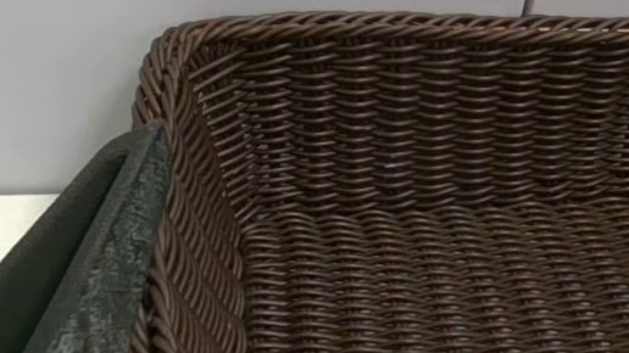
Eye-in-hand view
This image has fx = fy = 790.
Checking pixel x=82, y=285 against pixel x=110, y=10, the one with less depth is pixel x=82, y=285.
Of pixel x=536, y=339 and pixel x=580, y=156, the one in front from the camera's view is pixel x=536, y=339.
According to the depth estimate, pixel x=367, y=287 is 36.0 cm from the camera.
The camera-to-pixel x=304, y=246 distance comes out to 37.7 cm.
